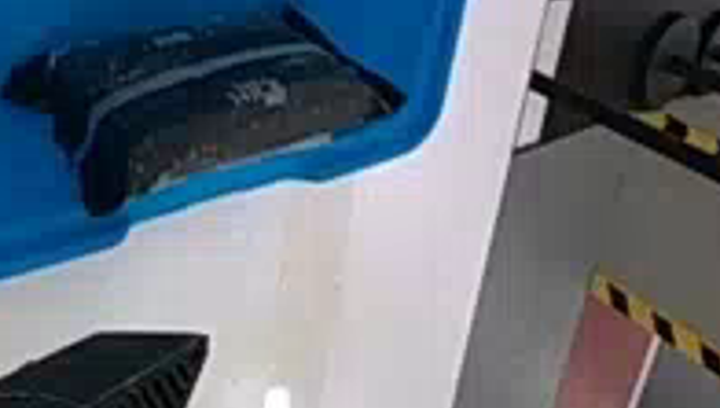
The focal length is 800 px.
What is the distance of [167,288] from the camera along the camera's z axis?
444mm

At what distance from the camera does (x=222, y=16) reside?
1.239 ft

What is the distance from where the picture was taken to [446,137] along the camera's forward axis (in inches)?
21.32

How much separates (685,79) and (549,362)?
45.75 inches

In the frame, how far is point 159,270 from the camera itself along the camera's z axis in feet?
1.430

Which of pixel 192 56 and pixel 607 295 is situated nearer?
pixel 192 56

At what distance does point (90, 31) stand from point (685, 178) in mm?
2378

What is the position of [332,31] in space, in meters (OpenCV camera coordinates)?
(-0.013, -0.087, 0.400)

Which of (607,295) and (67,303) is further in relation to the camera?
(607,295)

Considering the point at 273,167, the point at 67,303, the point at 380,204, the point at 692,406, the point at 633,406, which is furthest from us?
the point at 692,406

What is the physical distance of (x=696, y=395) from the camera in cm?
480.4

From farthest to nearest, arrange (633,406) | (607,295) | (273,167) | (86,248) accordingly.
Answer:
(633,406)
(607,295)
(273,167)
(86,248)

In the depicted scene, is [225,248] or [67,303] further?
[225,248]

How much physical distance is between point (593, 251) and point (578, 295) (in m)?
0.194

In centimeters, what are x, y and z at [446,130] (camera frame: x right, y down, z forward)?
(5.9, -5.0, 53.7)

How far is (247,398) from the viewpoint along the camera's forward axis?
53.3 cm

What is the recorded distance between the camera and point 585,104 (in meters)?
1.759

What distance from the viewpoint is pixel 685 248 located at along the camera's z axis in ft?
8.159

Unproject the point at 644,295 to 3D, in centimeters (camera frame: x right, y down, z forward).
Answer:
(97.3, 31.9, 265.2)

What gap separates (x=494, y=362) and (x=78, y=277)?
2327 millimetres

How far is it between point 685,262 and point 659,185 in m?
0.265

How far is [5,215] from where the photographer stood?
28.9 cm

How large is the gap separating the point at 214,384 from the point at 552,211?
199.8 cm
